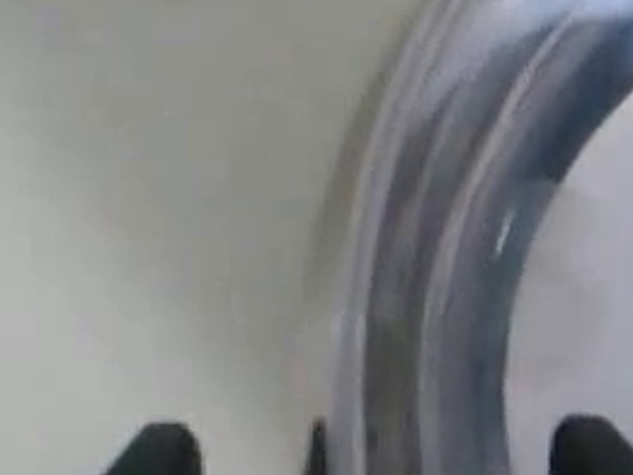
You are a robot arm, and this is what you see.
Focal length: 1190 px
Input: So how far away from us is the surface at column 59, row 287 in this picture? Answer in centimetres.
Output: 15.5 centimetres
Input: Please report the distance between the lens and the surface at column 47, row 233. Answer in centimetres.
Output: 15.6 centimetres
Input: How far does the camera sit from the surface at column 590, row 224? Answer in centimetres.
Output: 14.6 centimetres
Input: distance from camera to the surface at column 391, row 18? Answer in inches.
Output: 6.8 inches
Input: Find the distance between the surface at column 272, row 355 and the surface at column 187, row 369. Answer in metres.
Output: 0.011 metres
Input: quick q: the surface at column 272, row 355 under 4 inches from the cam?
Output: Nope
